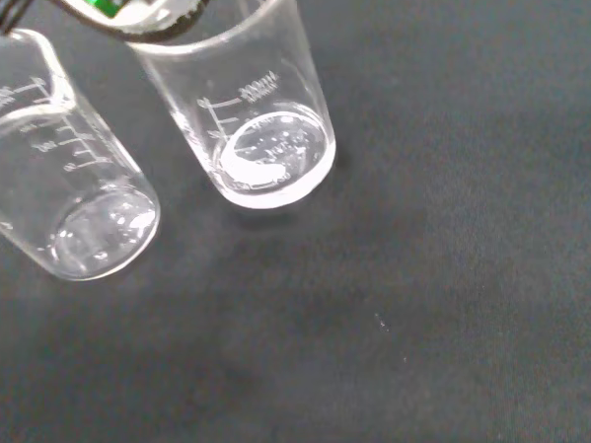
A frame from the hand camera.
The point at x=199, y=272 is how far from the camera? 267 mm
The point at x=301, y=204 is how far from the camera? 274 mm
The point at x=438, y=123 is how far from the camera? 281 mm
